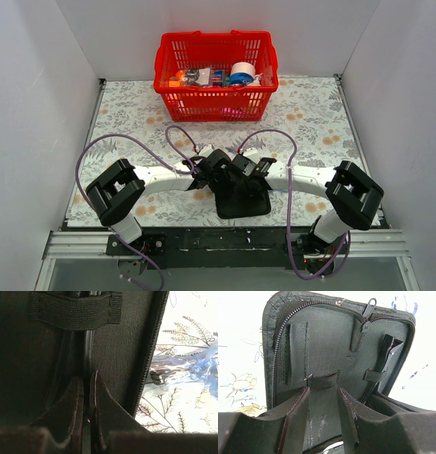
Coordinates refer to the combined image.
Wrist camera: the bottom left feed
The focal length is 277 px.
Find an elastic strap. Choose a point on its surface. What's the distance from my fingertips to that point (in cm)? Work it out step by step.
Where the fingertips would meet: pixel (87, 381), depth ~ 14.9 cm
Elastic strap: pixel (74, 309), depth ~ 12.4 cm
Forward = object depth - fingertip depth = 12.4 - 14.9 = -2.5 cm
Right of the fingertips ~ -0.5 cm
Down from the fingertips ~ -3.6 cm
Total distance = sqrt(forward**2 + right**2 + down**2) = sqrt((-2.5)**2 + (-0.5)**2 + (-3.6)**2) = 4.4 cm
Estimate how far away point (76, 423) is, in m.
0.084
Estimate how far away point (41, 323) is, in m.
0.131
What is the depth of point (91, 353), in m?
0.141
